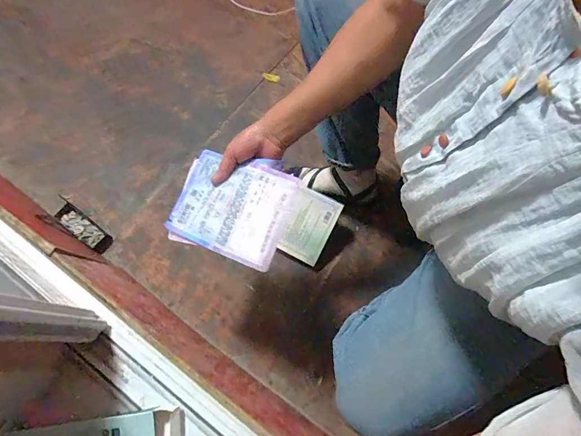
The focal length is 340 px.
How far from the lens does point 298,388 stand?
65.7cm

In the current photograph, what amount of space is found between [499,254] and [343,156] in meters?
0.459

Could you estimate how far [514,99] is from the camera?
19.2 cm

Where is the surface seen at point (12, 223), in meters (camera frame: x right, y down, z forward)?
(-0.470, 0.009, 0.575)

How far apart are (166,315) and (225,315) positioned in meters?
0.115

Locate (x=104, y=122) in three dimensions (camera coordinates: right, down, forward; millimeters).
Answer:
(-483, -248, 883)

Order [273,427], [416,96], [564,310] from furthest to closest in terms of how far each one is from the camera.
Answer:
1. [273,427]
2. [416,96]
3. [564,310]

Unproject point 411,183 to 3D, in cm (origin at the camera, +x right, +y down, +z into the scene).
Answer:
(10.6, -3.0, 29.8)

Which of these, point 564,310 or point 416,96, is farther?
point 416,96

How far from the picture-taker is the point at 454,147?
9.71 inches

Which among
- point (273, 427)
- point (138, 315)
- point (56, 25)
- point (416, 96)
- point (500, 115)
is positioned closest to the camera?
point (500, 115)

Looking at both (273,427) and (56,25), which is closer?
(273,427)

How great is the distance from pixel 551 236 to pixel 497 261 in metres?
0.042

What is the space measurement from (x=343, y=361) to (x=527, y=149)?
1.190ft

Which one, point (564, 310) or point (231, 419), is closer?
point (564, 310)

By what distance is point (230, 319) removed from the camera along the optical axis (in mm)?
708

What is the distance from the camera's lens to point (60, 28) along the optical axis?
1.097 meters

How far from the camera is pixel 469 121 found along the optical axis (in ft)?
0.760

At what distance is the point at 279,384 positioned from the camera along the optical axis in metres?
0.659

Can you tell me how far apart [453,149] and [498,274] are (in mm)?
94

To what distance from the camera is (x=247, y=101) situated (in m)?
0.888

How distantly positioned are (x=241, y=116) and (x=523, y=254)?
0.795 m

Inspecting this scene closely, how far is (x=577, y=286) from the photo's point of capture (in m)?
0.156
